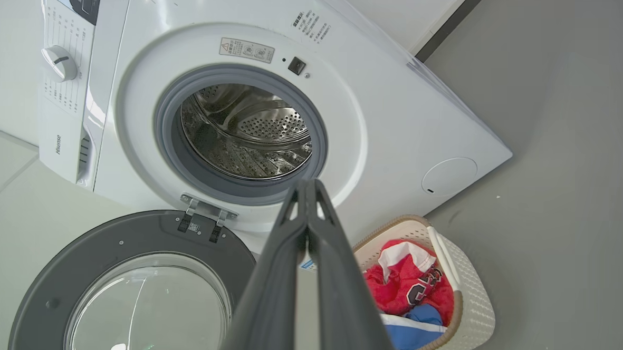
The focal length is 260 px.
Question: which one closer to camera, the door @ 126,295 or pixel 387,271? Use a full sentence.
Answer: Depth-wise, of the door @ 126,295 and pixel 387,271, the nearer is the door @ 126,295.

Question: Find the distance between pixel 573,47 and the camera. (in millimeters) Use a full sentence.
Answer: From the viewpoint of this photo, pixel 573,47 is 537mm away.

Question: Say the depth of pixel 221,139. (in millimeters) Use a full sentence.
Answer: Seen from the camera, pixel 221,139 lies at a depth of 902mm.

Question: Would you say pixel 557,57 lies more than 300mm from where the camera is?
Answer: Yes.

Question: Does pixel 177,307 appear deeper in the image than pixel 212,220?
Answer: No.

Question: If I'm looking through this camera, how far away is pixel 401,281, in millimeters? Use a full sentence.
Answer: The depth of pixel 401,281 is 566mm.

